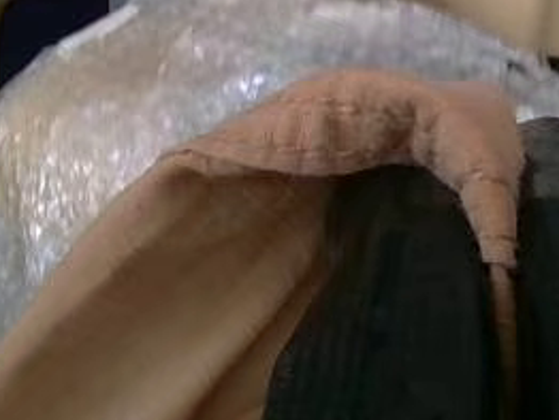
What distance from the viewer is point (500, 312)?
0.065 m

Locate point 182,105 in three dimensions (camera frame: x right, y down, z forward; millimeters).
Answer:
(-36, -40, 335)

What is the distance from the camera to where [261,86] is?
321 millimetres

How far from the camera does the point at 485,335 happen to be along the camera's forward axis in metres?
0.062

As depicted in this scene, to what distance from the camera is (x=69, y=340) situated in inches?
4.09

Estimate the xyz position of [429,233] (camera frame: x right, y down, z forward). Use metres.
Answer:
(0.012, 0.002, 0.068)

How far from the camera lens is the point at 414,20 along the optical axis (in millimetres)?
339

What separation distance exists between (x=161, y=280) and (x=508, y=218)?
1.78 inches

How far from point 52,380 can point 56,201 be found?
25.9 centimetres

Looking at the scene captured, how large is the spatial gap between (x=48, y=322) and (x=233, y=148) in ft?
0.102

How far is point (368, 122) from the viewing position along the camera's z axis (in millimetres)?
82

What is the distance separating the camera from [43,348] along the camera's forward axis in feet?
0.343

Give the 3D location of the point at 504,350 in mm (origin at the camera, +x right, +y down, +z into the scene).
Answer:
(17, 10, 64)

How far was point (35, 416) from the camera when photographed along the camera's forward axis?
10.6 cm

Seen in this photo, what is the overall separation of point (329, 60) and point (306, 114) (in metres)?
0.240

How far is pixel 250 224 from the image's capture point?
0.312 feet
